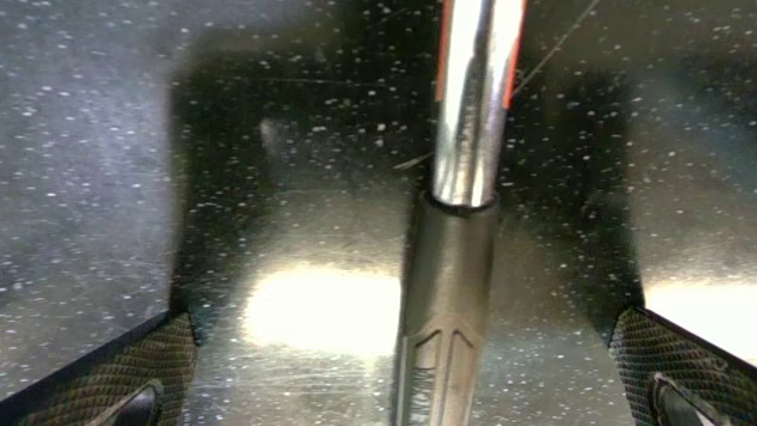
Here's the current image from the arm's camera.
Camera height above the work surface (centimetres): 6.9
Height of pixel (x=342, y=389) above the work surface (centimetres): 0.0
